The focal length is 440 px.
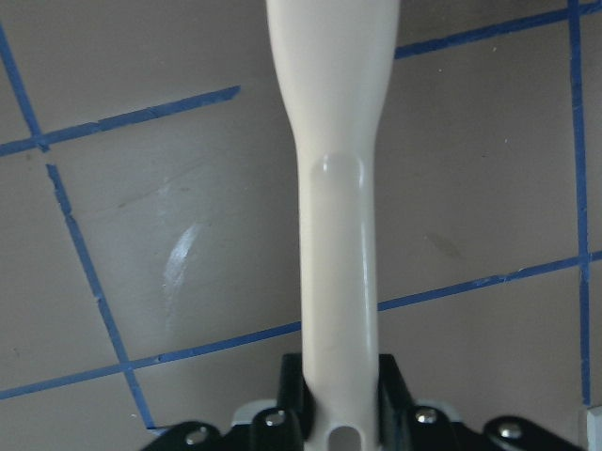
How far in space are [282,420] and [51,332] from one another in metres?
0.416

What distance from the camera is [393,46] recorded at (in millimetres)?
140

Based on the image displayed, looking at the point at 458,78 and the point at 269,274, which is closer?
the point at 458,78

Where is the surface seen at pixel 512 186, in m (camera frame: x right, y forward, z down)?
(0.200, 0.418, -0.039)

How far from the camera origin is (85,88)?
1.233 ft

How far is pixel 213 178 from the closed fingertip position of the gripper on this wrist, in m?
0.280

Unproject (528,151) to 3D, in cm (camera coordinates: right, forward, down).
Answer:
(21.1, 40.9, -7.1)

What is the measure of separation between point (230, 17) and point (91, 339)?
1.113 ft

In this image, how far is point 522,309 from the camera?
458mm

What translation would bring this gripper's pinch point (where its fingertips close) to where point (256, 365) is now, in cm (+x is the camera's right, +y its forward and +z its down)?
(-6.2, 30.2, 8.9)

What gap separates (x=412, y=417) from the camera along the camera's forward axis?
0.113 meters

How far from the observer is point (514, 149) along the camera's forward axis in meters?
0.408

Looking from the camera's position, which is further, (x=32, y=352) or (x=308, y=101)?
(x=32, y=352)

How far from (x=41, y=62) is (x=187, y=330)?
0.911 feet

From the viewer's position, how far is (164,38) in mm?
367

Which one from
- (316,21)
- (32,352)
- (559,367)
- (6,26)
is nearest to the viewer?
(316,21)

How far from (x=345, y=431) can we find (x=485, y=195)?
1.115ft

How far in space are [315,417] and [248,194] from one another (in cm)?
29.3

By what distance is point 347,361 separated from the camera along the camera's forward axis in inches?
5.28

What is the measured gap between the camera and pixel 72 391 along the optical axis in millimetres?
461

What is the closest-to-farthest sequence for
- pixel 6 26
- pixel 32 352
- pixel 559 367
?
1. pixel 6 26
2. pixel 32 352
3. pixel 559 367

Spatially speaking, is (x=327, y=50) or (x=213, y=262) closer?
(x=327, y=50)

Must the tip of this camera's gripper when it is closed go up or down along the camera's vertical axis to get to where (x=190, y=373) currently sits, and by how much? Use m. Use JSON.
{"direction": "down", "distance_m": 0.097}

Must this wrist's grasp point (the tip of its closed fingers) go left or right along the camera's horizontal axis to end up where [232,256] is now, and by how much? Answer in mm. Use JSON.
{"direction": "left", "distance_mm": 82}

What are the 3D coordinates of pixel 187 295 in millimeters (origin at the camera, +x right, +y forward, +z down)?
(-116, 435, 68)

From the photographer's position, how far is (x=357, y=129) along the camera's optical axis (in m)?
0.135

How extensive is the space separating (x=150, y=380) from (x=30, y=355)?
12.3cm
